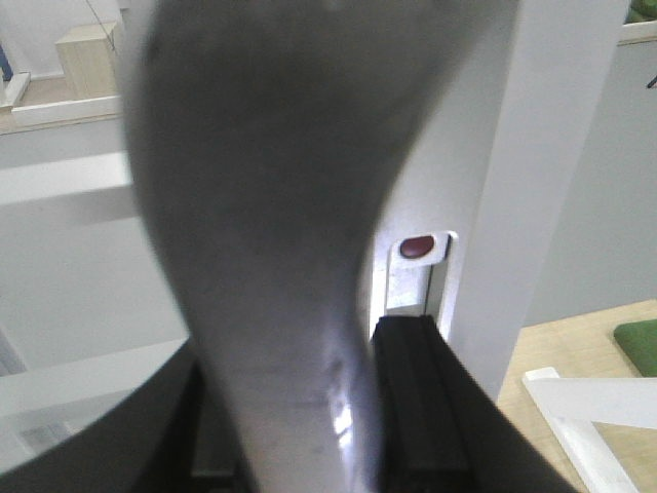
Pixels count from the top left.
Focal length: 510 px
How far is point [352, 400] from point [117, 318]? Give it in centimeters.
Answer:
Around 145.5 centimeters
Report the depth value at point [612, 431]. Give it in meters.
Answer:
Around 1.076 meters
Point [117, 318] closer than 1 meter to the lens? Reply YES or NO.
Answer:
NO
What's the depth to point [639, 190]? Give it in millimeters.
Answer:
Around 1731 millimeters
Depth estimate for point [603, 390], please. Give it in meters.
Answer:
Around 0.915 meters
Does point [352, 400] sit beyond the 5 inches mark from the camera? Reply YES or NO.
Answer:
NO
